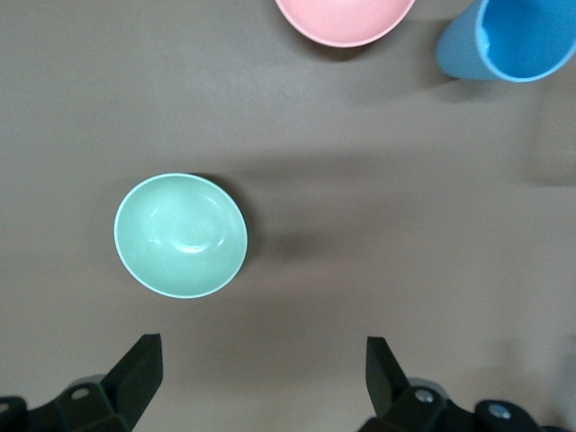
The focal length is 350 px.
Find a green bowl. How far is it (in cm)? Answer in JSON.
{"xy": [181, 236], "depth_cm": 40.1}
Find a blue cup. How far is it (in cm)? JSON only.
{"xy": [517, 40], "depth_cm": 32.1}
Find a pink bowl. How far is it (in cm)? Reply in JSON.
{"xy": [335, 22], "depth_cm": 33.8}
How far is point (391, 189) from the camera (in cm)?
40.0
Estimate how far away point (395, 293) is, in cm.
43.8
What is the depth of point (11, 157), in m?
0.379
